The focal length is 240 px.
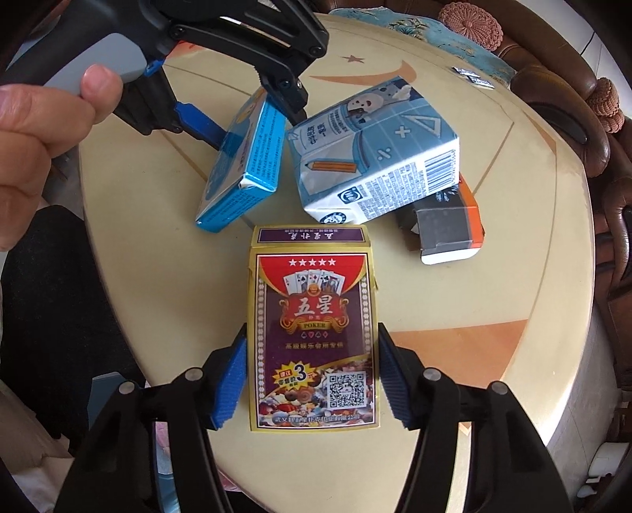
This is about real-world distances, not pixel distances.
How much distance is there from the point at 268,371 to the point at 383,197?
0.329 feet

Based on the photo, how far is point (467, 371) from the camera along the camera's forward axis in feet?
0.391

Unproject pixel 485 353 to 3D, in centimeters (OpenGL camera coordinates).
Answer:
(11.3, -5.7, -12.3)

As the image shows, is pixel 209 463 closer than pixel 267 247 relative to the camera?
Yes

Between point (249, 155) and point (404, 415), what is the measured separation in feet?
0.404

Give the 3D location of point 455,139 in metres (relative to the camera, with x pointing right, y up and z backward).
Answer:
(0.065, 0.058, -0.086)

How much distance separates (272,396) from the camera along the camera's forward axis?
0.309ft

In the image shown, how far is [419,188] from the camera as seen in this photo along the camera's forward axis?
11.3 cm

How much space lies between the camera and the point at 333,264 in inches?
4.46

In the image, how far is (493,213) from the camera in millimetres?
162

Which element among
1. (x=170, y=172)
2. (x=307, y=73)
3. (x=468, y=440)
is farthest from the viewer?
(x=307, y=73)

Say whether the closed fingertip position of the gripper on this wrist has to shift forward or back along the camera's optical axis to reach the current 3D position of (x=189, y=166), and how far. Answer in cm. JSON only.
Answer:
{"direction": "forward", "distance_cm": 4.3}

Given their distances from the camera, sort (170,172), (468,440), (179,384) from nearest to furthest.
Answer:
(179,384) → (468,440) → (170,172)

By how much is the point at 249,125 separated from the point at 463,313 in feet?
0.564

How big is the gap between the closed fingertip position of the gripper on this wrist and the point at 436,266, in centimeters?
8.8

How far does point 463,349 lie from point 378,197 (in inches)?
4.19

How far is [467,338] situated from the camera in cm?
12.7

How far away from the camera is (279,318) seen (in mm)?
105

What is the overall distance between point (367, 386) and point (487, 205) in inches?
7.04

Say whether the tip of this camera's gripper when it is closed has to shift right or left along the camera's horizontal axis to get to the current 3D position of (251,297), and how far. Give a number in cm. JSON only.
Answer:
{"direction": "left", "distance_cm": 2.9}

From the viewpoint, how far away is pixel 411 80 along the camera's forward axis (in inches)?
9.62

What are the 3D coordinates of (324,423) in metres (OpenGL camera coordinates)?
(0.005, -0.069, -0.091)

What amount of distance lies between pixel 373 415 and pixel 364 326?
0.042m

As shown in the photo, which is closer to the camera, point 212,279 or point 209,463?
point 209,463

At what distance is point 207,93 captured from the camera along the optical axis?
8.66 inches

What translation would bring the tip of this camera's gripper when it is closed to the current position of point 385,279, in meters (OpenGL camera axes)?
(0.042, 0.029, -0.011)
